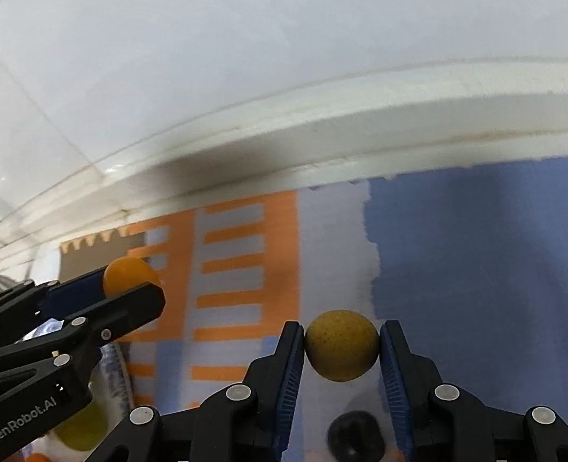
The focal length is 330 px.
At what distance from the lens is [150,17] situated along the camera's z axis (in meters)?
0.16

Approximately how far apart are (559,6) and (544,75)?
0.187ft

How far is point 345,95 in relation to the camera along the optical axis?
207 millimetres

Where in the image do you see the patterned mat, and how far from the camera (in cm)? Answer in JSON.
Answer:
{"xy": [497, 249], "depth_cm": 16.6}

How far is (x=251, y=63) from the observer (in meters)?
0.19

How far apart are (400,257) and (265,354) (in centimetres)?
10.1

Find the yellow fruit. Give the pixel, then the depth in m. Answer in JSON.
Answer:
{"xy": [341, 344], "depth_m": 0.107}

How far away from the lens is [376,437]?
12.8 centimetres

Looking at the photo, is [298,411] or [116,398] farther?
[116,398]

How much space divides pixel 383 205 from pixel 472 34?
0.429 feet

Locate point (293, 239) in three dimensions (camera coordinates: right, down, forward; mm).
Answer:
(7, 6, 220)

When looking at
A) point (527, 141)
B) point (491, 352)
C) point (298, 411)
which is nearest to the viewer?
point (491, 352)

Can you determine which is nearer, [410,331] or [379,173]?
[410,331]

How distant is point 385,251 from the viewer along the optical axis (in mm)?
193

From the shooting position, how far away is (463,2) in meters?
0.14

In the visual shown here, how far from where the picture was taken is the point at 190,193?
28.4 centimetres

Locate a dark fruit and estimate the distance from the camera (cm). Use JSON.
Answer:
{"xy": [355, 438], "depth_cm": 12.8}

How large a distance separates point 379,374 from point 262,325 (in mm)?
77

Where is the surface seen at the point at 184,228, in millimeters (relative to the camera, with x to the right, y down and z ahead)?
(-82, -2, 261)

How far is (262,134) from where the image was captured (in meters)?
0.23
